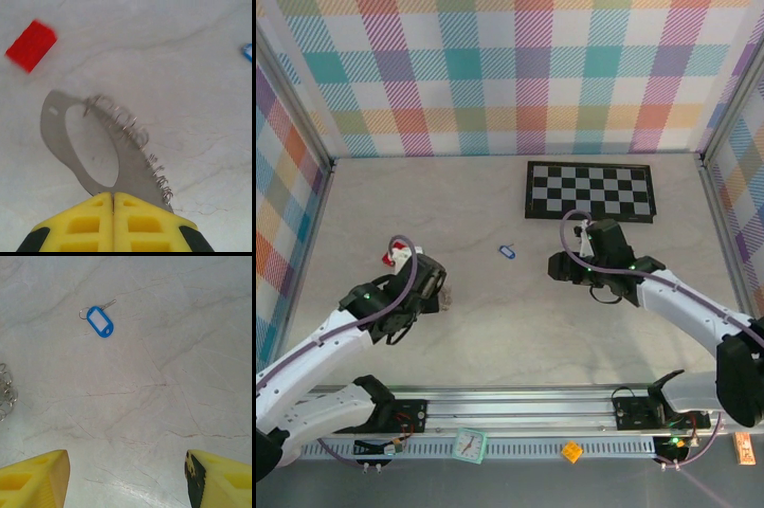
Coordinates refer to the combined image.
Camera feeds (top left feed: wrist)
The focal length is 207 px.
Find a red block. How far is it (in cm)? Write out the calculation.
Pixel: (31, 46)
Endpoints: (16, 63), (48, 26)
Size in the image = sqrt((48 - 16)^2 + (63 - 26)^2) = 49 px
Physical size ≈ 6.4 cm
Depth = focal length * physical size / size in the image = 207 * 6.4 / 49 = 27.0 cm
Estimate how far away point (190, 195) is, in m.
0.23
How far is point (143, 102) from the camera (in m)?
0.26
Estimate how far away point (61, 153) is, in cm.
24.5
